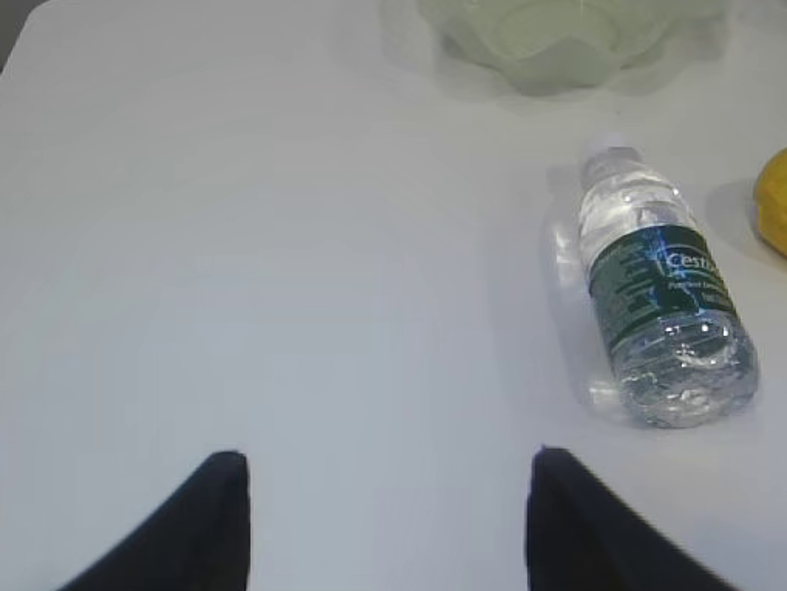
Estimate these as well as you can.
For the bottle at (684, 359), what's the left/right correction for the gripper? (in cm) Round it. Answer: 13 to the right
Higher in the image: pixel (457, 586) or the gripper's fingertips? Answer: the gripper's fingertips
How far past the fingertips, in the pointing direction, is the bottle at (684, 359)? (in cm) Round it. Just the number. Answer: 21
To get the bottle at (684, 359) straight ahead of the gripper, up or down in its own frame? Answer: down
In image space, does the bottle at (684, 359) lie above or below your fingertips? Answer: above
